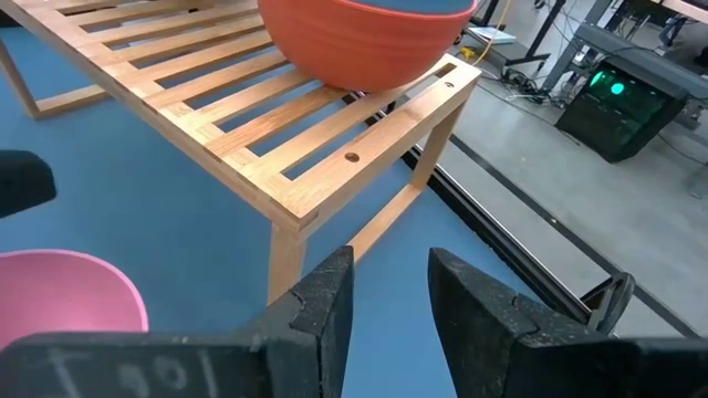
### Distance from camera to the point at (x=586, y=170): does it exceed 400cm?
no

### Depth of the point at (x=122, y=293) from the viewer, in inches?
approximately 9.2in

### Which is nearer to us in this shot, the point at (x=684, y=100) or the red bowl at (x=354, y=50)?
the red bowl at (x=354, y=50)

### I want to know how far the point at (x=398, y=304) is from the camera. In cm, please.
approximately 34.9cm

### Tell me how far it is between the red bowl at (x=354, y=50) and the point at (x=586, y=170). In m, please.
approximately 2.543m

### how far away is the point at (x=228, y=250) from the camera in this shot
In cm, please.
approximately 34.6cm

